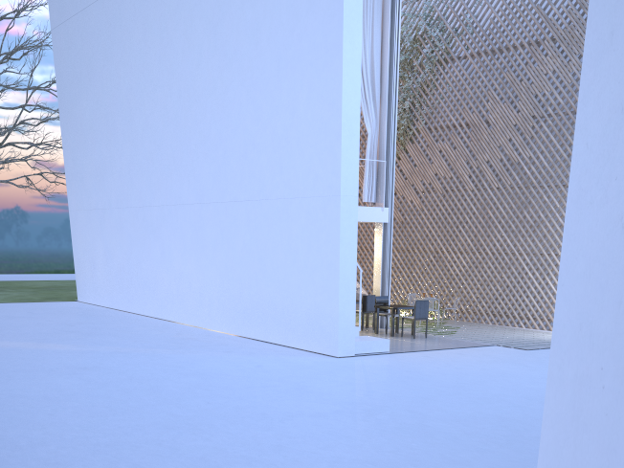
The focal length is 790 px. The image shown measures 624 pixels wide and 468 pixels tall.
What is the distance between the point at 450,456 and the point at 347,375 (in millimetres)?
2593

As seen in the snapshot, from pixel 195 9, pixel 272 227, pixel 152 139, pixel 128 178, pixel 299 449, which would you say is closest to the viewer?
pixel 299 449

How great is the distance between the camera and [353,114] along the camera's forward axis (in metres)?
7.57

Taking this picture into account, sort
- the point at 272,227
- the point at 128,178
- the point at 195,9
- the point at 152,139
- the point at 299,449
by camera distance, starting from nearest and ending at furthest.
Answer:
the point at 299,449
the point at 272,227
the point at 195,9
the point at 152,139
the point at 128,178

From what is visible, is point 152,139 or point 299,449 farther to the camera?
point 152,139

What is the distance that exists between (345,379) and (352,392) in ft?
1.93

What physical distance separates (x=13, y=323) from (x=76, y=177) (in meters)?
3.70

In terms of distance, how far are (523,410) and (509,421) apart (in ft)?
1.35

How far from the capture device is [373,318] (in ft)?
32.6

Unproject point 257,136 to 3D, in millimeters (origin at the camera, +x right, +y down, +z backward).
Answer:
(-523, -871, -8707)

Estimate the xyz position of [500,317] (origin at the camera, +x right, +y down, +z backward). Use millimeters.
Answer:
(2521, 1039, -10906)

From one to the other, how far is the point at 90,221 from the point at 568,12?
281 inches

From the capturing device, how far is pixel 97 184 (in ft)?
41.6

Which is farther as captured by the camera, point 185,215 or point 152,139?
point 152,139

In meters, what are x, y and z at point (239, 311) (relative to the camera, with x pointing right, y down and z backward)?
(-0.80, 0.82, -9.10)

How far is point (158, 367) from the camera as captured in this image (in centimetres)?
674

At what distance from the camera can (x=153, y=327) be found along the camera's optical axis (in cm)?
992

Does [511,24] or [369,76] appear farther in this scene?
[511,24]

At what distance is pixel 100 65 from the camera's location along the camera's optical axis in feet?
40.1

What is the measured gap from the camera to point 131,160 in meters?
11.5

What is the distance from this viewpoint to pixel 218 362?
23.4ft

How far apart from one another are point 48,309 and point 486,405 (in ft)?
28.2

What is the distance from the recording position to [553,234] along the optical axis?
10.3 meters
